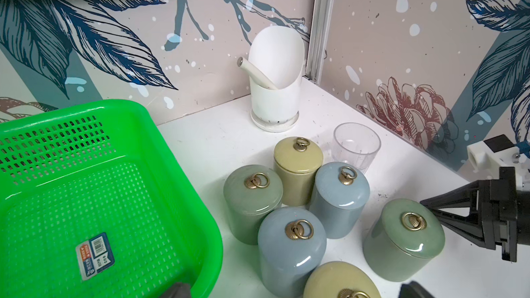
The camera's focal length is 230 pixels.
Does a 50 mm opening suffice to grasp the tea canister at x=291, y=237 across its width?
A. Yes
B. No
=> B. No
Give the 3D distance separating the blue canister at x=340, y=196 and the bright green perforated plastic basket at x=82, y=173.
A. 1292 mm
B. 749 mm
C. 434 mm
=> C. 434 mm
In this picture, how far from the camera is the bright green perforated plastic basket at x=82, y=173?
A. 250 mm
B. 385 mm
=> B. 385 mm
